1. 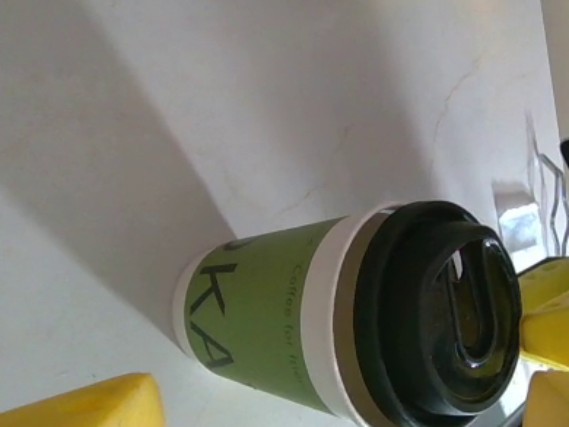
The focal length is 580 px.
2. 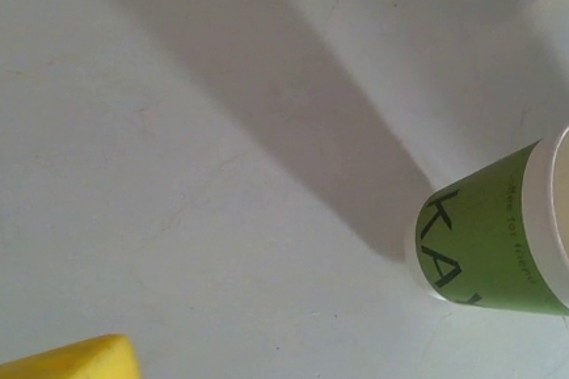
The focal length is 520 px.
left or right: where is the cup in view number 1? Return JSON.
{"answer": "right"}

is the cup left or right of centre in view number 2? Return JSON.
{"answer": "right"}

